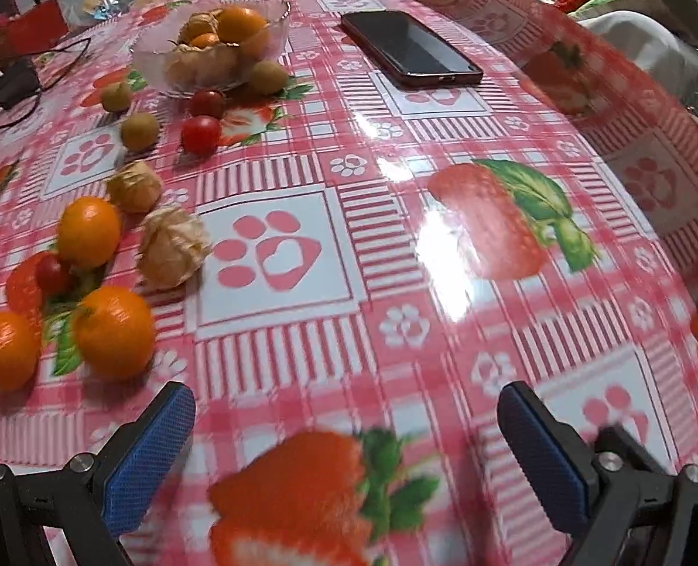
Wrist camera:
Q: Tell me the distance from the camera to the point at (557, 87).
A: about 23.1 centimeters
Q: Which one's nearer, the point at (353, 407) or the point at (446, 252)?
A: the point at (353, 407)
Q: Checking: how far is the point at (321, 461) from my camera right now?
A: about 11.1 centimeters
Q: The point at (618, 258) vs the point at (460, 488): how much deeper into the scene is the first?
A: about 5.1 centimeters
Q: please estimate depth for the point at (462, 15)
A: about 31.1 centimeters
